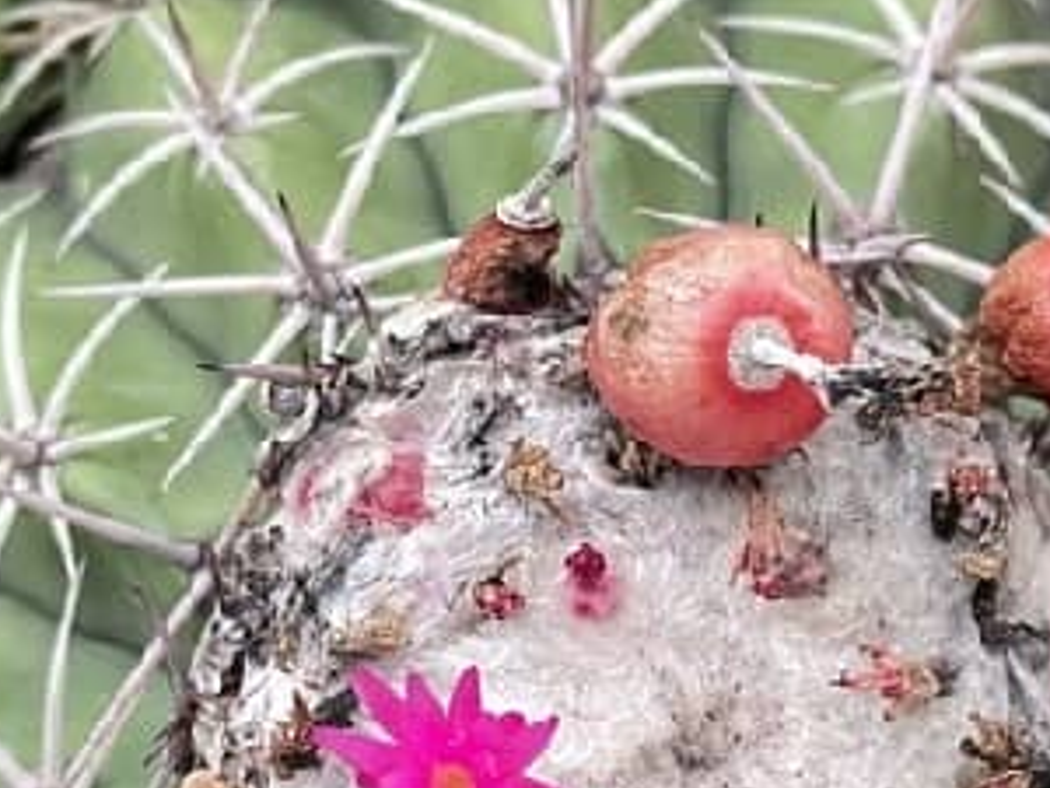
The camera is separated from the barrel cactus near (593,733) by 30.8 cm.
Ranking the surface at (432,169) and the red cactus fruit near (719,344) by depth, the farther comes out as the surface at (432,169).
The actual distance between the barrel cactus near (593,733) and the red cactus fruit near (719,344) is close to 3.0 cm.
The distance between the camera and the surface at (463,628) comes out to 30.9 cm.
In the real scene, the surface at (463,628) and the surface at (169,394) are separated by 3.8 cm, point to point.
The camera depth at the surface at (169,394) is 33.6 cm.
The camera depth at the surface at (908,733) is 30.9 cm.
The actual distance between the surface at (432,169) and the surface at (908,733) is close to 5.9 cm.
